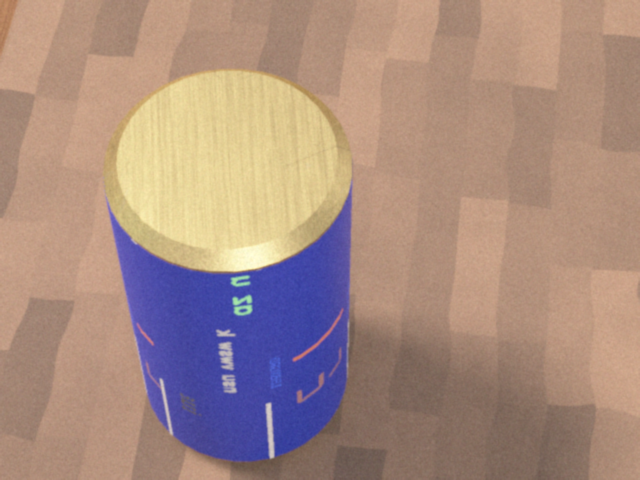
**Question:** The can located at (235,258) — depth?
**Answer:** 15.5 inches

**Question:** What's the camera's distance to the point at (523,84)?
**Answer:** 22.7 inches

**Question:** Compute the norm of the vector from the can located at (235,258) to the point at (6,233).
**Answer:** 6.8 inches

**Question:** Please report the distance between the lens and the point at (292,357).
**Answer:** 17.4 inches

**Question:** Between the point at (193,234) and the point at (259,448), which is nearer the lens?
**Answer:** The point at (193,234)

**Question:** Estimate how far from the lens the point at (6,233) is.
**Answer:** 21.3 inches

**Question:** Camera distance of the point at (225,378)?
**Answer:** 17.4 inches

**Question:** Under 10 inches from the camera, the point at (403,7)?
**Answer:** No

